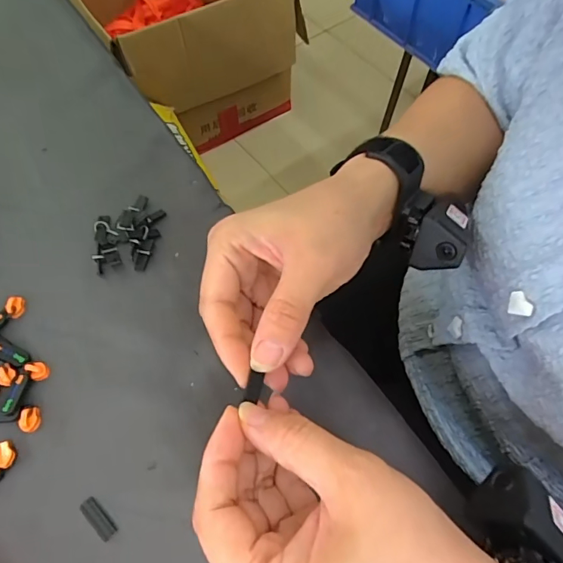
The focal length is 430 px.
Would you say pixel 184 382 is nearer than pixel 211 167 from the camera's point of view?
Yes

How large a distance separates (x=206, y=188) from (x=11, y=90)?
227 mm

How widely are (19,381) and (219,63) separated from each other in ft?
3.39

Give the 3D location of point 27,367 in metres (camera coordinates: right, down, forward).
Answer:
(-0.159, 0.053, 0.268)

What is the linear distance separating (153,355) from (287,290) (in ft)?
0.41

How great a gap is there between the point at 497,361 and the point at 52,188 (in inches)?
14.09

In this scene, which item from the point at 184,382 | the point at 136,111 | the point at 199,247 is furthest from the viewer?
the point at 136,111

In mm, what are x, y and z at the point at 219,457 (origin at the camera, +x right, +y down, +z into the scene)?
(-26, 74, 181)

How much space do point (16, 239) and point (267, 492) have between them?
26.2cm

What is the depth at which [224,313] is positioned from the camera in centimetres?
21.8

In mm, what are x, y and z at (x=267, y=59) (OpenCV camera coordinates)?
(-39, -616, 1194)

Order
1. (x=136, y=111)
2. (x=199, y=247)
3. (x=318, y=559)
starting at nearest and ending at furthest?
(x=318, y=559), (x=199, y=247), (x=136, y=111)

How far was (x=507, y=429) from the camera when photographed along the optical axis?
30.5 cm

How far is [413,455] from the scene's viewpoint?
25.5 cm

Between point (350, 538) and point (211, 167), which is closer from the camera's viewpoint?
point (350, 538)

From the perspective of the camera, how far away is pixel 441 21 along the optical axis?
804mm

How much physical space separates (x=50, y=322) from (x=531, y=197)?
12.44 inches

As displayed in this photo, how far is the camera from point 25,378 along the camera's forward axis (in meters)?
0.27

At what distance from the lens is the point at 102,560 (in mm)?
229

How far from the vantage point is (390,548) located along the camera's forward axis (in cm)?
14.8

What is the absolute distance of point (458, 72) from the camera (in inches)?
13.32

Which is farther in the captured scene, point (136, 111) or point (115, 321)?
point (136, 111)

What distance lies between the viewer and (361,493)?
0.16 meters
